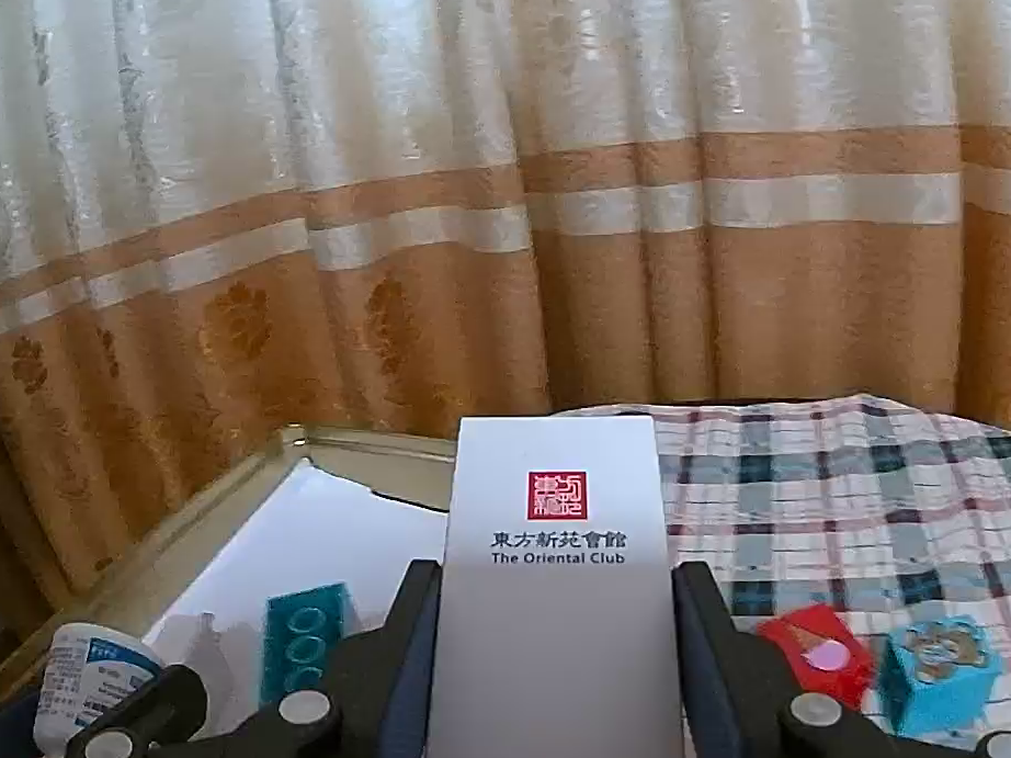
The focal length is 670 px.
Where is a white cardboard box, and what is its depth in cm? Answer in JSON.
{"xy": [555, 691], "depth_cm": 10.1}
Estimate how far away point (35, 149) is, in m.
0.594
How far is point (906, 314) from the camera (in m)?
0.418
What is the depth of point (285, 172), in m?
0.596
